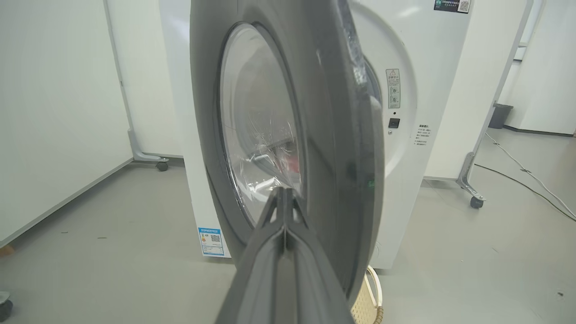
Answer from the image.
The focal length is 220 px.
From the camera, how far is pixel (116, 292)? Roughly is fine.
approx. 55 centimeters
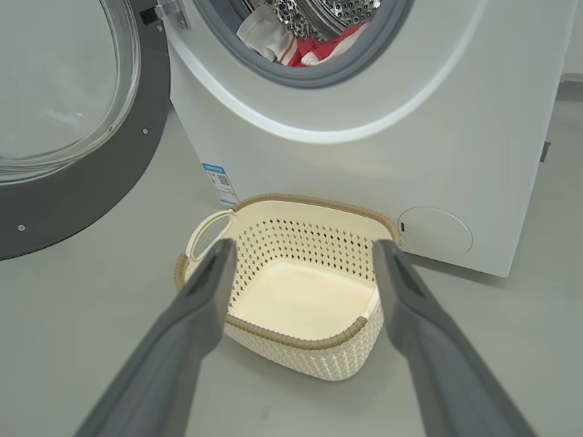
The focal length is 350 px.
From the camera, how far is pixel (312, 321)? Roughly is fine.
approx. 52 centimeters
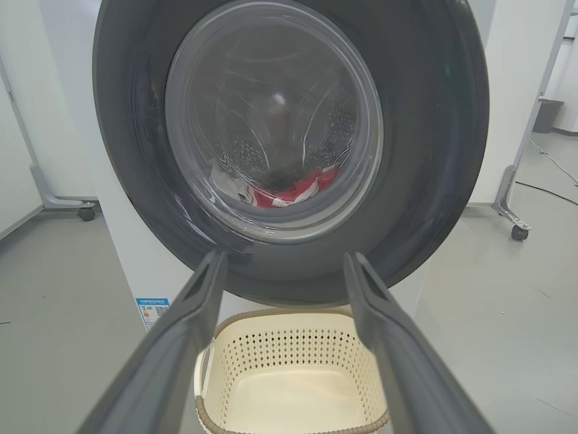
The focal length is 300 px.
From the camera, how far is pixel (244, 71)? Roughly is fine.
approx. 41 centimeters
